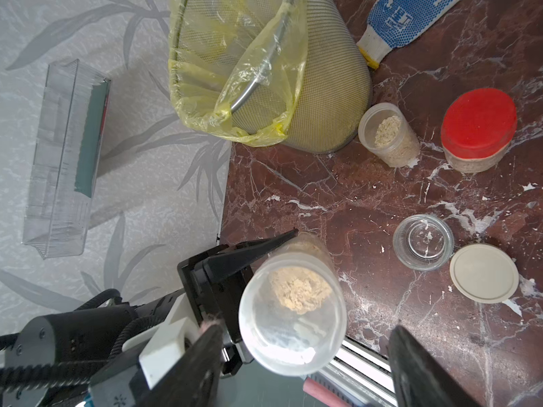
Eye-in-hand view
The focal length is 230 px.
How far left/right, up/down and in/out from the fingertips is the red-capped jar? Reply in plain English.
Expressed in the hand's own frame, the displacement to the red-capped jar is 7.6 in right, 2.0 in up and 8.0 in forward.
